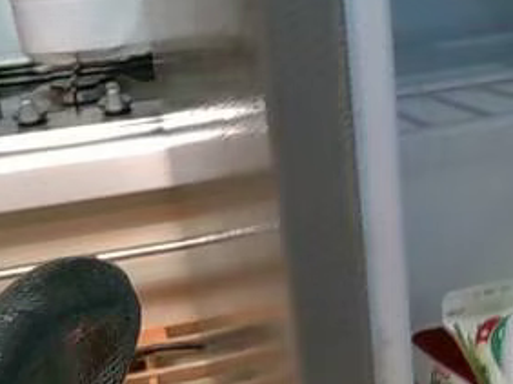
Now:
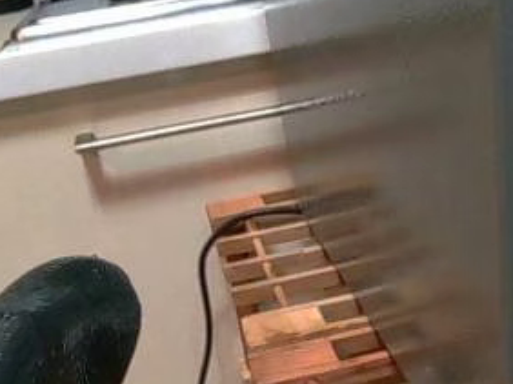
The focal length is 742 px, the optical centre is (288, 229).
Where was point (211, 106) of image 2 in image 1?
[114, 238]
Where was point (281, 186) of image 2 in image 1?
[185, 318]
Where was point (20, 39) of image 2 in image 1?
out of view
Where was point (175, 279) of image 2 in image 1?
out of view
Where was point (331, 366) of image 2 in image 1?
out of view
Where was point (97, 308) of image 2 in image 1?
on the gripper
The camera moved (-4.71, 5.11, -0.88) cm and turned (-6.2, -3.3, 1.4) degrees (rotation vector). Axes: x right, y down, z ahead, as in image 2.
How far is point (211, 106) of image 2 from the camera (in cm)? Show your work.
Same point in image 1: (114, 238)
Lens distortion: small
Without the rotation = (114, 238) rotated by (6.2, 3.3, -1.4) degrees = (157, 162)
Shift in y = 162 - 106 = 56 px
Pixels from centre = 162 - 229 = -67 px
Depth = (focal length × move down - pixels from centre × move ahead) / shift = (742 × 5.11 - (-67) × (-0.88)) / 56 = (3791.62 - 58.96) / 56 = 3732.66 / 56 = 66.7 cm
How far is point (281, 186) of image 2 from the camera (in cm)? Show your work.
Same point in image 1: (185, 318)
Lens distortion: small
Without the rotation = (185, 318) rotated by (6.2, 3.3, -1.4) degrees = (230, 239)
Shift in y = 239 - 186 = 53 px
Pixels from centre = 239 - 229 = 10 px
Depth = (focal length × move down - pixels from centre × move ahead) / shift = (742 × 5.11 - 10 × (-0.88)) / 53 = (3791.62 - (-8.8)) / 53 = 3800.42 / 53 = 71.7 cm
